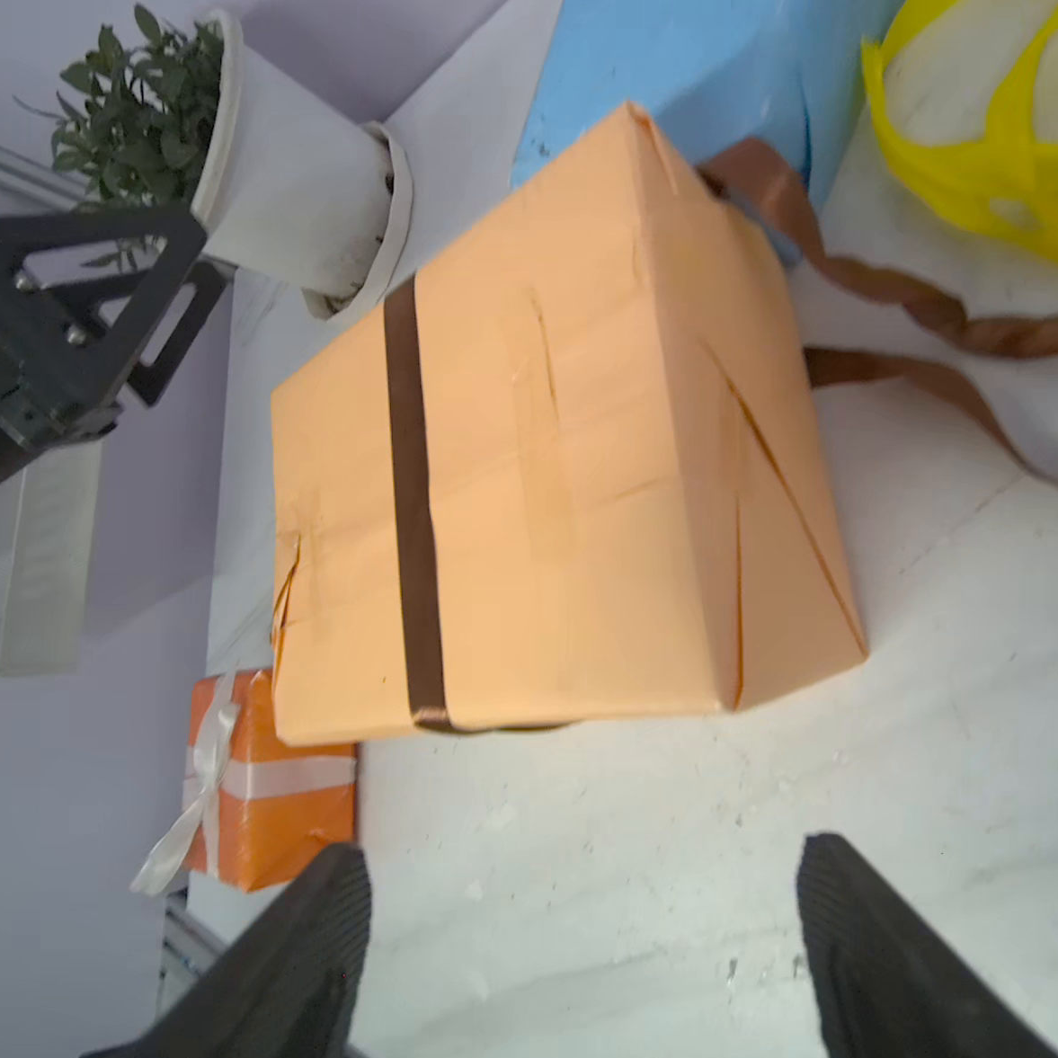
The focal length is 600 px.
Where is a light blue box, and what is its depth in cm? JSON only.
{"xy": [733, 69], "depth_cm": 22.4}
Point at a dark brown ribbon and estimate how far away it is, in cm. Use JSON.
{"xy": [745, 173], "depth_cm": 20.6}
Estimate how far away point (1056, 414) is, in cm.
21.2
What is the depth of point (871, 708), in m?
0.240
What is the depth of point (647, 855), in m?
0.298
